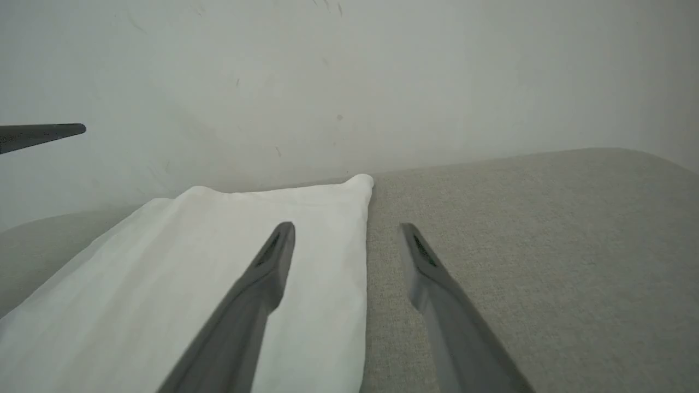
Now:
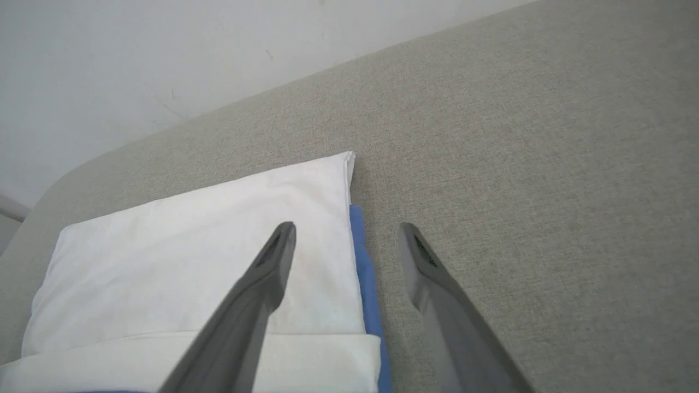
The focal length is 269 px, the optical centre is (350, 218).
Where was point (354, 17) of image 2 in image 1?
[368, 136]
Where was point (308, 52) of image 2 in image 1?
[318, 157]
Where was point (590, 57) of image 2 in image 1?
[619, 230]
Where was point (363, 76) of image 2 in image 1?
[374, 198]
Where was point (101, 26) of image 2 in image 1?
[117, 93]
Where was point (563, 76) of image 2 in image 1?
[596, 248]
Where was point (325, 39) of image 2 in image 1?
[337, 148]
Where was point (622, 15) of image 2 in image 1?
[639, 187]
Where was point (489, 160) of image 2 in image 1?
[534, 351]
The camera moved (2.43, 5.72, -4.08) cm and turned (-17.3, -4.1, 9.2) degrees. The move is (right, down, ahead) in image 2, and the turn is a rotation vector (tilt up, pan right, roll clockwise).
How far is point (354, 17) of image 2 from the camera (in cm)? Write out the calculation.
In image 1: (368, 136)
Lens distortion: small
With the camera's turn undone = (368, 136) rotated by (17.3, 4.1, -9.2) degrees = (369, 30)
Disparity in x = 369 − 354 = 15 px
Pixels from centre = 369 − 350 = 19 px
Depth = (focal length × move right − pixels from centre × move ahead) / disparity = (269 × 2.43 − 19 × (-4.08)) / 15 = (653.67 − (-77.52)) / 15 = 731.19 / 15 = 48.7 cm
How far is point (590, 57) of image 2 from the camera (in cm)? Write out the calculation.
In image 1: (619, 230)
Lens distortion: too large to triangulate
Depth ≈ 24.4 cm
